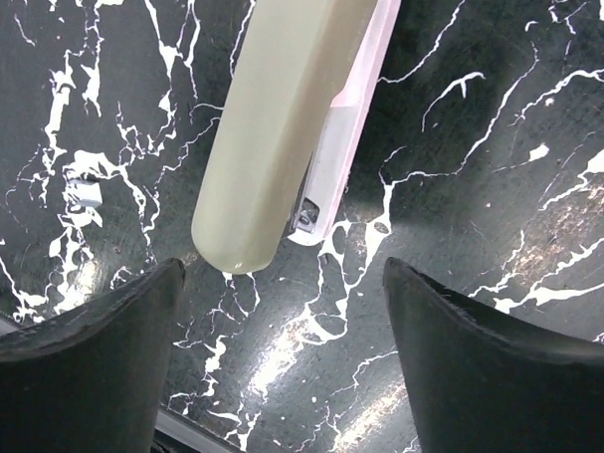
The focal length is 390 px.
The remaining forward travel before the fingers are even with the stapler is 10 millimetres.
